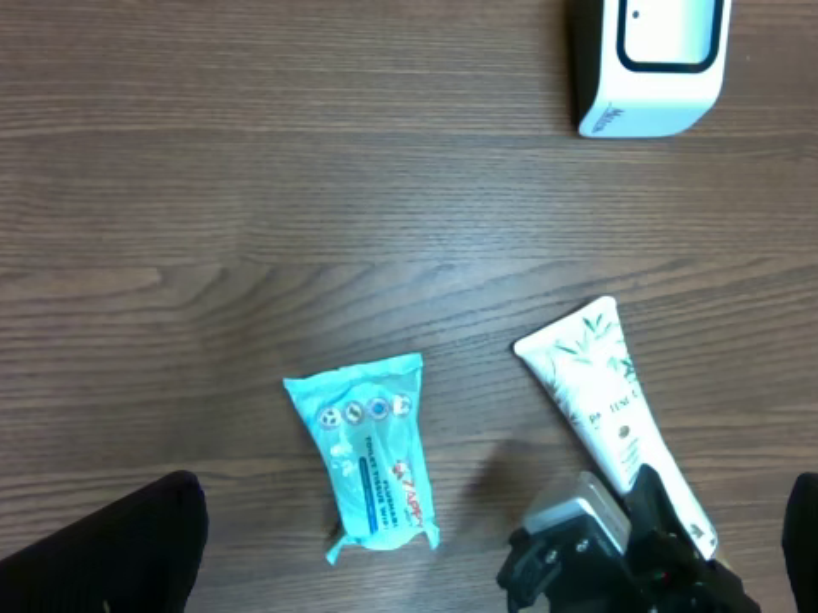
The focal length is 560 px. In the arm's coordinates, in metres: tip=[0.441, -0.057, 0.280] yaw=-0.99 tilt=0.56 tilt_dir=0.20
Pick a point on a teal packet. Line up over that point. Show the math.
Teal packet: at (357, 401)
Where the gripper would land: (390, 384)
Gap right in the picture: about -0.020 m
Gap up in the picture: about -0.011 m
Picture right, in the arm's axes = (cos(yaw), sin(yaw)) = (cos(-0.99), sin(-0.99)) = (0.549, -0.836)
Picture up, in the arm's axes = (-sin(yaw), cos(yaw)) = (0.836, 0.549)
Move = gap right * picture right + gap up * picture up = -0.020 * (0.549, -0.836) + (-0.011) * (0.836, 0.549) = (-0.020, 0.011) m
New position = tip + move = (0.441, -0.057) + (-0.020, 0.011) = (0.421, -0.046) m
Length of the move = sqrt((-0.020)^2 + 0.011^2) = 0.023 m
Lined up before the move (within 0.02 m)? 0.023 >= 0.02, so no
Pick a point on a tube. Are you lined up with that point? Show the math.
Tube: at (576, 356)
Where the gripper would land: (390, 384)
Gap right in the picture: about 0.126 m
Gap up in the picture: about 0.018 m
Picture right, in the arm's axes = (cos(yaw), sin(yaw)) = (cos(-0.99), sin(-0.99)) = (0.549, -0.836)
Picture up, in the arm's axes = (-sin(yaw), cos(yaw)) = (0.836, 0.549)
Move = gap right * picture right + gap up * picture up = 0.126 * (0.549, -0.836) + 0.018 * (0.836, 0.549) = (0.084, -0.095) m
New position = tip + move = (0.441, -0.057) + (0.084, -0.095) = (0.525, -0.152) m
Length of the move = sqrt(0.084^2 + (-0.095)^2) = 0.127 m
Lined up (within 0.02 m)? 0.127 >= 0.02, so no
